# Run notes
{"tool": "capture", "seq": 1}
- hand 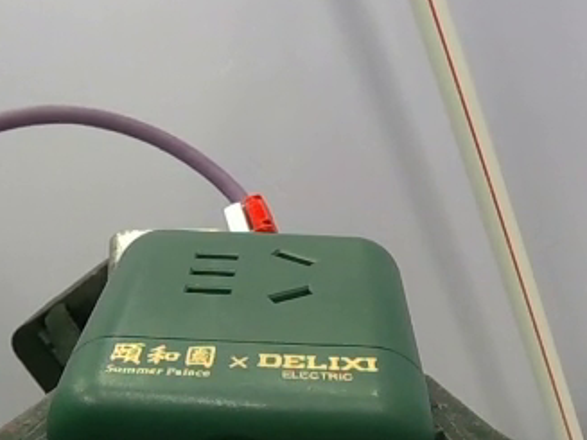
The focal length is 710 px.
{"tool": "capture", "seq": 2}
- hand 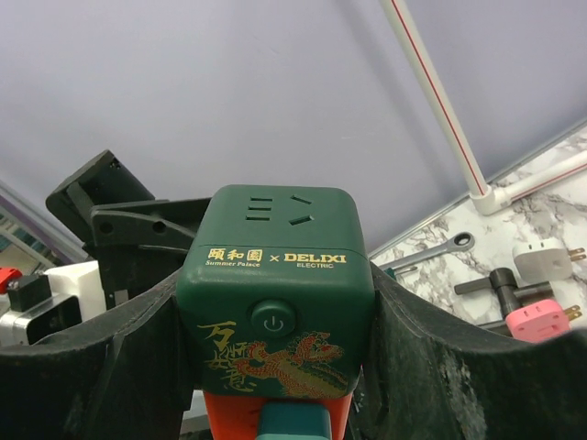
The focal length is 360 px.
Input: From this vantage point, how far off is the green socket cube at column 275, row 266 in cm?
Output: 9.6 centimetres
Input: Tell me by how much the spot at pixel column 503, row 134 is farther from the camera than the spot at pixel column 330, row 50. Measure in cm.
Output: 10.8 centimetres
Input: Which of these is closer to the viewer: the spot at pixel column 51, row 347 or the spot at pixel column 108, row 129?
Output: The spot at pixel column 51, row 347
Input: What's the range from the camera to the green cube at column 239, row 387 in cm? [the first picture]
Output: 9.8 centimetres
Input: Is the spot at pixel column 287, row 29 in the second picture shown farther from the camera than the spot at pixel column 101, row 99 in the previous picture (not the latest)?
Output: No
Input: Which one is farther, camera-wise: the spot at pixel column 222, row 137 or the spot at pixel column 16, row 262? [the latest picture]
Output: The spot at pixel column 16, row 262
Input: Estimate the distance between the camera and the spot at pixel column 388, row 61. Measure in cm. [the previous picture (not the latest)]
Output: 65.6 centimetres
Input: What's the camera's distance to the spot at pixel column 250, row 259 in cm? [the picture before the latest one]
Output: 13.1 centimetres
